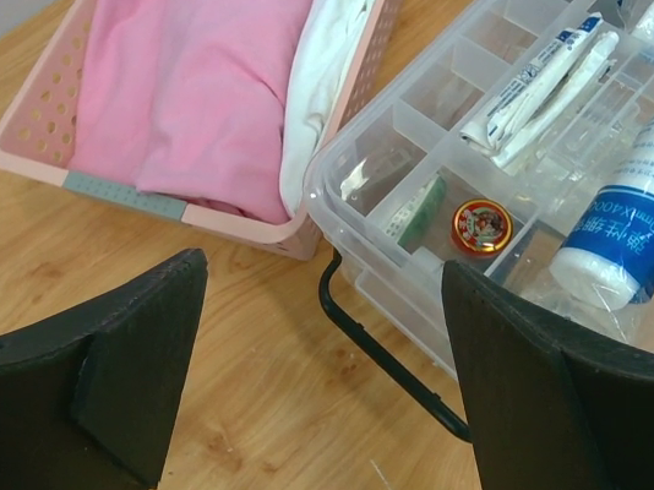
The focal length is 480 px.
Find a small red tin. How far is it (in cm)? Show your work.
Pixel: (481, 232)
Edges: (453, 227), (512, 227)
Apparent span = 512 - 453 = 59 px
Real span ~ 2.4 cm
Depth = focal length * real span / apparent span = 480 * 2.4 / 59 = 19.5 cm
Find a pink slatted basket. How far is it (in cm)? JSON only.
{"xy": [32, 141], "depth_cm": 31.5}
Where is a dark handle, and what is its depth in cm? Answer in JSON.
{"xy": [354, 330], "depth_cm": 28.7}
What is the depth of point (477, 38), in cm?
22.9
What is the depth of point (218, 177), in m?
0.259
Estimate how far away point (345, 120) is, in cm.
28.4
